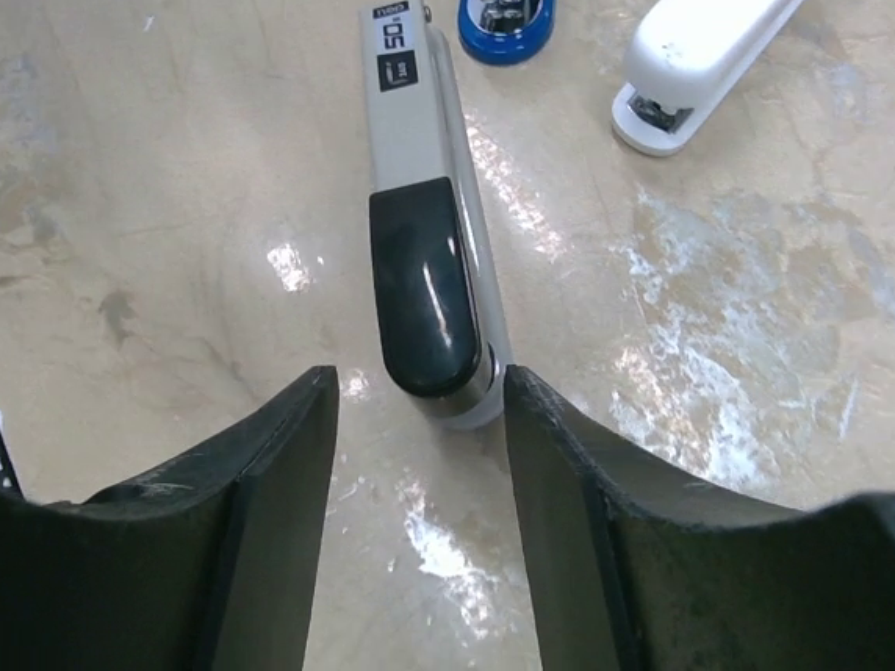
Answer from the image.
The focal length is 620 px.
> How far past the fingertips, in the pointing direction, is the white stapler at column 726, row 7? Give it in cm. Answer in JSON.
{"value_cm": 9}
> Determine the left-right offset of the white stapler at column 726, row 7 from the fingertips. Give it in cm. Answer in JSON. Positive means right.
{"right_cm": 9}
